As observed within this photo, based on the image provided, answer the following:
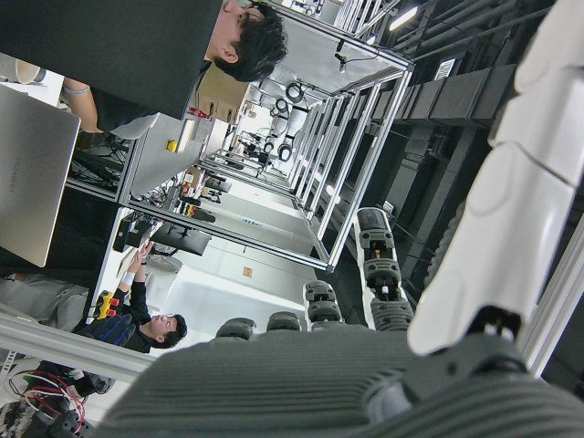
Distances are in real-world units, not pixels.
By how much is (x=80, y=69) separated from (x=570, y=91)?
0.704 m

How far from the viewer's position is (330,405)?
8.3cm

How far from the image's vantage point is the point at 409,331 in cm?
9.8

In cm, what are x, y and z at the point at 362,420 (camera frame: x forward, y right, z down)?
(8.0, 1.3, 3.8)

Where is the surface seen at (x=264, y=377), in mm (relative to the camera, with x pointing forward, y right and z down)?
(90, -6, 33)

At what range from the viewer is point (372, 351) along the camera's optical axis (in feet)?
0.319

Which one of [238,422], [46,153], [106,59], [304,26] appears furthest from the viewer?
[304,26]

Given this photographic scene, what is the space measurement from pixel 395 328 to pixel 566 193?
102mm

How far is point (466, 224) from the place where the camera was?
9.0 cm

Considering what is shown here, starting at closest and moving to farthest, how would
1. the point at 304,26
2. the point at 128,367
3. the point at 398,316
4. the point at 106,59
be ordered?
the point at 398,316 < the point at 128,367 < the point at 106,59 < the point at 304,26

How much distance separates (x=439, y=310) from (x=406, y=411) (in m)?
0.023

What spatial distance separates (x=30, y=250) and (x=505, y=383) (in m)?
0.965

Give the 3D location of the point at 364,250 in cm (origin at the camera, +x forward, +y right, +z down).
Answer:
(21.2, 3.6, 1.4)

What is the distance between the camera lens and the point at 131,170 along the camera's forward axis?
85.65 inches

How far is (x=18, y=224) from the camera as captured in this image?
2.786ft

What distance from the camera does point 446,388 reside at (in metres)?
0.075

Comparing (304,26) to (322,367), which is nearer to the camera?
(322,367)

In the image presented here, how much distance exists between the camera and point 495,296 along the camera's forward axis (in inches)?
3.21

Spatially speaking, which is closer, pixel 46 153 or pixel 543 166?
pixel 543 166

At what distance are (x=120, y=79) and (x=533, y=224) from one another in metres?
0.669

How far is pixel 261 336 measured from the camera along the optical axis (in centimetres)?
10.9

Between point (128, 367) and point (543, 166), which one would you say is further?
point (128, 367)
